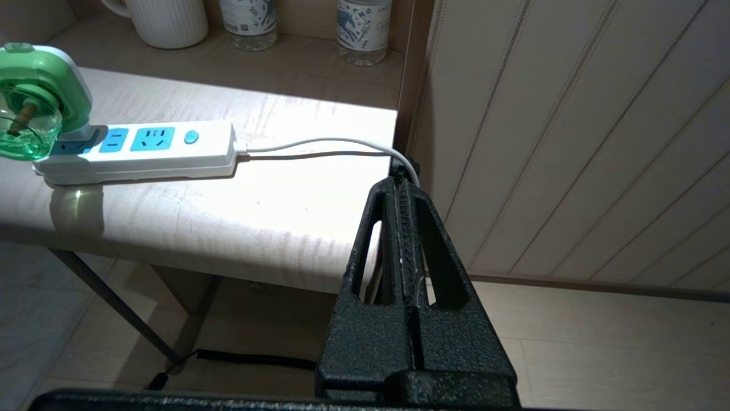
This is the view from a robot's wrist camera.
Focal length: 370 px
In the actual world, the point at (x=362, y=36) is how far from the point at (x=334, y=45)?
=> 8.0 centimeters
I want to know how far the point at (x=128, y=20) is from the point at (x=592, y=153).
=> 84.7 centimeters
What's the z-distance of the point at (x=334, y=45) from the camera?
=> 51.9 centimeters
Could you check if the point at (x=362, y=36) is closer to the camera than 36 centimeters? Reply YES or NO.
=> NO
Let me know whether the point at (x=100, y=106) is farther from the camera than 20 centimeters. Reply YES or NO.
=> YES
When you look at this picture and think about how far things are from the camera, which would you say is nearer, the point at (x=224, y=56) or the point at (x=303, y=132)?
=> the point at (x=303, y=132)
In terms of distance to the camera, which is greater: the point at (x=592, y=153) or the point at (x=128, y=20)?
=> the point at (x=592, y=153)
